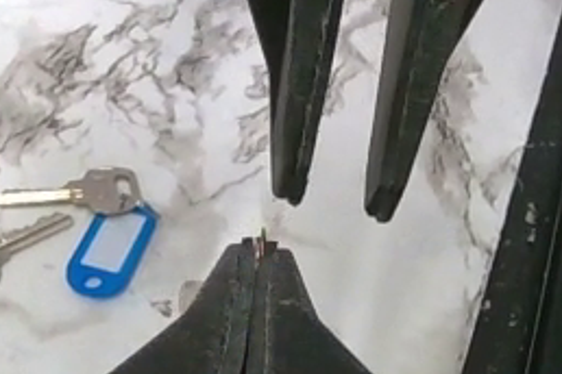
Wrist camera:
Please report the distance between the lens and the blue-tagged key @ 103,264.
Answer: about 30.6cm
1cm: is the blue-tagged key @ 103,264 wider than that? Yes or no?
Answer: yes
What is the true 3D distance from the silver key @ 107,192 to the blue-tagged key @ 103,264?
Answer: about 3.4cm
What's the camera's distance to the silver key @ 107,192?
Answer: about 32.9cm
